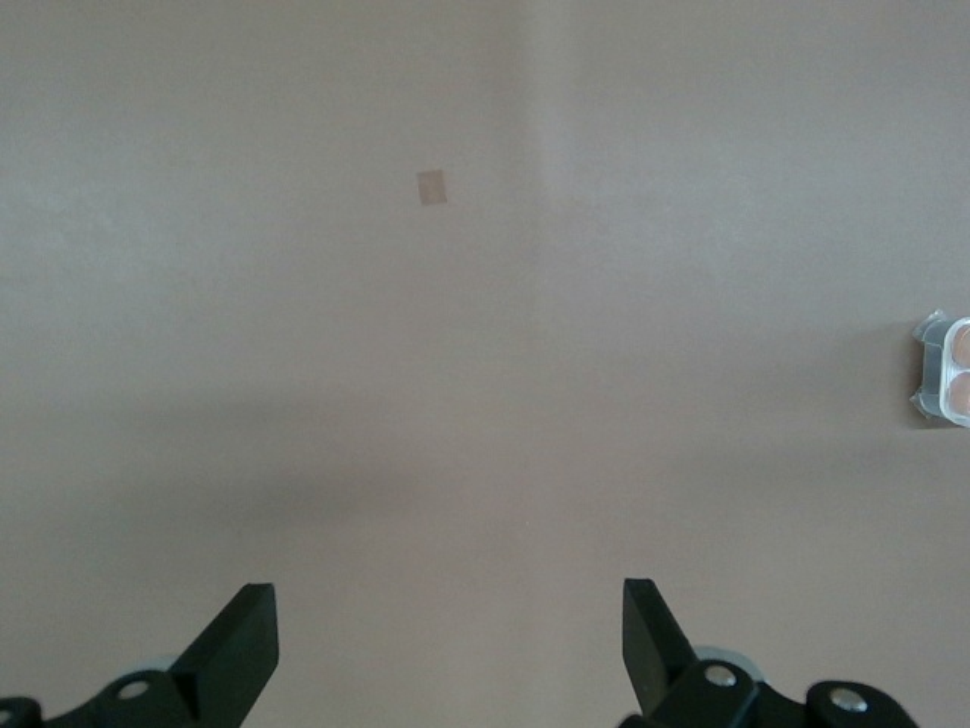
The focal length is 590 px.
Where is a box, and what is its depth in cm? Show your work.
Pixel: (948, 369)
Opposite edges: (940, 311), (940, 420)
Size in pixels = 420 - 311 = 109 px
Real size ≈ 10.6 cm
Depth = focal length * real size / size in pixels = 590 * 10.6 / 109 = 57.4 cm
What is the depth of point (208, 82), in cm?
50.7
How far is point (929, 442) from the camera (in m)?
0.583
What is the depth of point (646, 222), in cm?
54.0
